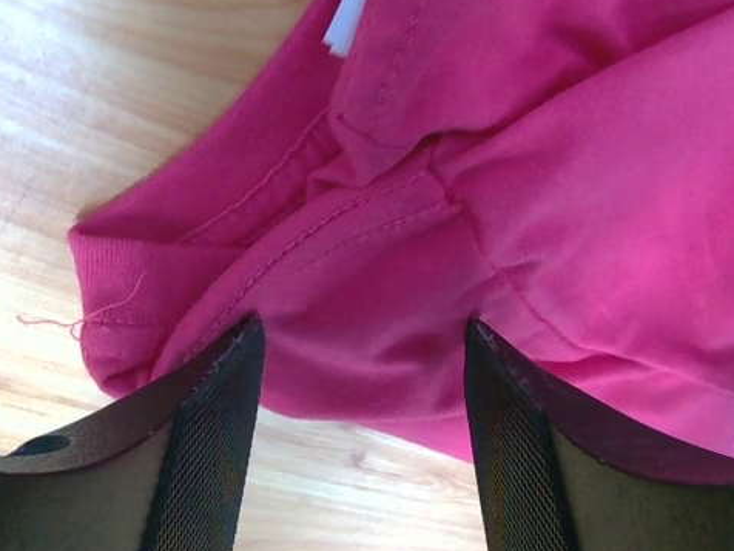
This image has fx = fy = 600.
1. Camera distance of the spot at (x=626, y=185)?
14.5cm
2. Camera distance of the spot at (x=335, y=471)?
20.9cm
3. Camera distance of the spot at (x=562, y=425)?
8.5cm
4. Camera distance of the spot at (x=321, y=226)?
13.1cm
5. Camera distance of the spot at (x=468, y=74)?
11.9cm
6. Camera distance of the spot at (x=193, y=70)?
12.1cm
